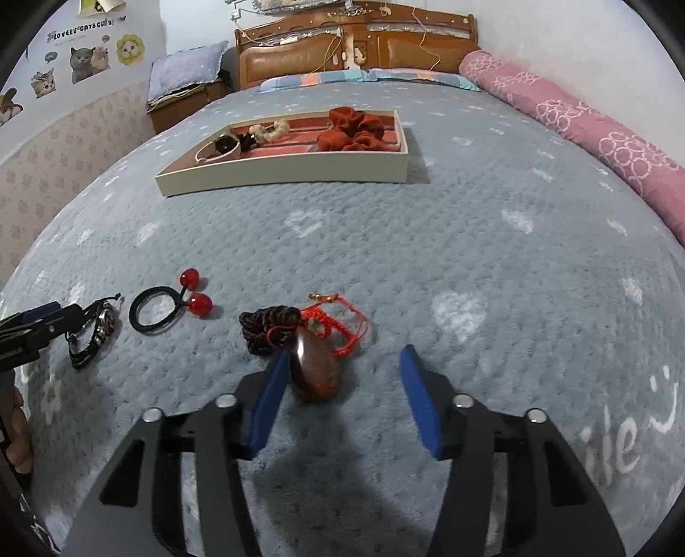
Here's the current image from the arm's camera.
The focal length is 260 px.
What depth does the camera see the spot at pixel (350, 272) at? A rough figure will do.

It's roughly 18 cm from the lens.

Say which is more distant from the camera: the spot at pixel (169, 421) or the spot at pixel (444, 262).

The spot at pixel (444, 262) is further away.

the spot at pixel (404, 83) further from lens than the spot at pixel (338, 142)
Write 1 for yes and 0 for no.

1

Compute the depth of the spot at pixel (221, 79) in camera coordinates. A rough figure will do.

Estimated at 137 cm.

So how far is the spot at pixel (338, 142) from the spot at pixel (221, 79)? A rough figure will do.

Around 195 cm.

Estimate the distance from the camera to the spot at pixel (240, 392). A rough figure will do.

That's 8 cm.

